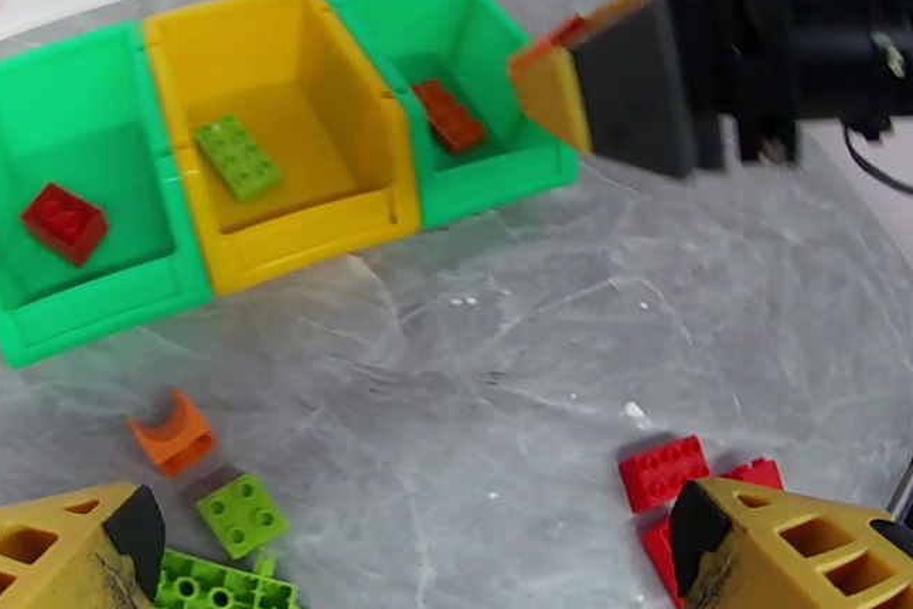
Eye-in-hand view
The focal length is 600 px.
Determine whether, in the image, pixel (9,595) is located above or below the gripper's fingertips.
Pixel (9,595) appears below the gripper's fingertips in the image.
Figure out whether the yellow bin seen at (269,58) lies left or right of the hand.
Hmm, left.
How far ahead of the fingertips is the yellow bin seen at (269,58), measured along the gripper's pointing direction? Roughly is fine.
Close to 0.35 m.
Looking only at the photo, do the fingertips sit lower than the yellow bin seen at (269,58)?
Yes.
